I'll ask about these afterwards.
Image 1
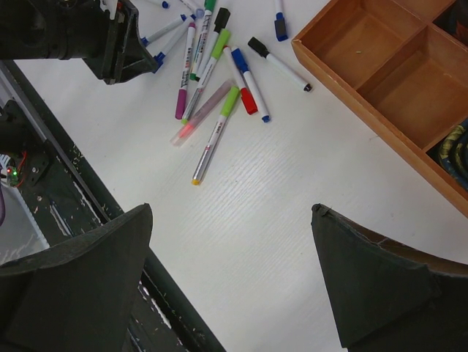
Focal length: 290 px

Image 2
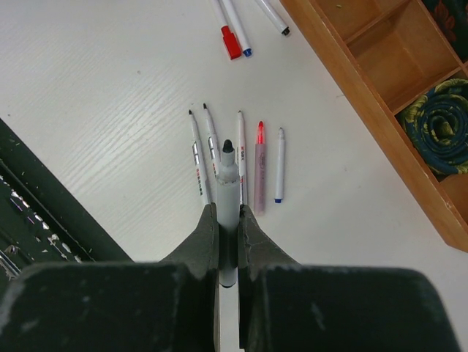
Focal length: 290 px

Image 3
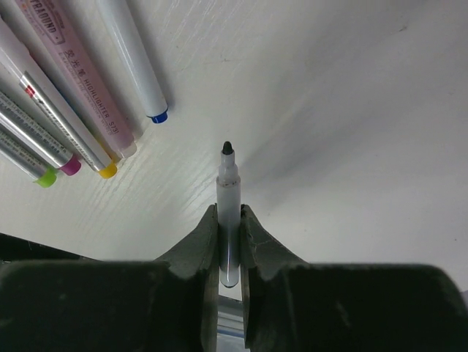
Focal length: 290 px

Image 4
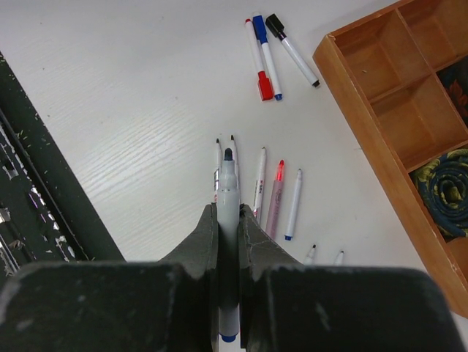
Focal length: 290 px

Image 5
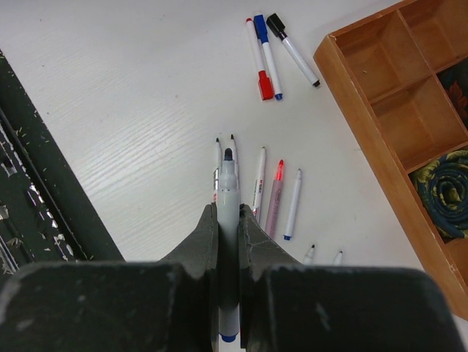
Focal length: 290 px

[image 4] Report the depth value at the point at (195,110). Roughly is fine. 34 cm
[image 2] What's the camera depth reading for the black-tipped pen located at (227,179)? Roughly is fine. 10 cm
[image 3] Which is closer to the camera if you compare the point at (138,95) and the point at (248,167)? The point at (138,95)
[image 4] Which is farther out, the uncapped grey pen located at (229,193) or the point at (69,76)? The point at (69,76)
